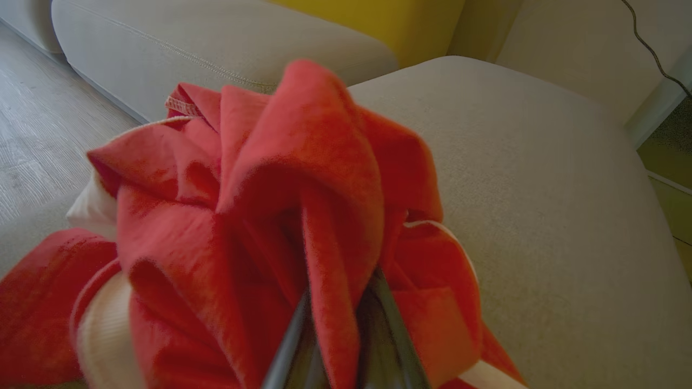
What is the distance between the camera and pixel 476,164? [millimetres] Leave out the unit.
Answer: 242
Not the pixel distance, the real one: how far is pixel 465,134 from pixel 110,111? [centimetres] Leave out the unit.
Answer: 105.2
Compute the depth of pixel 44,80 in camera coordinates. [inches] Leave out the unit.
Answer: 35.7
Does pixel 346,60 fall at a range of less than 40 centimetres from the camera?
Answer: No.
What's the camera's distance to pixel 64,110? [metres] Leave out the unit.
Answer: 0.808
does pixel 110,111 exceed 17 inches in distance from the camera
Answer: Yes.
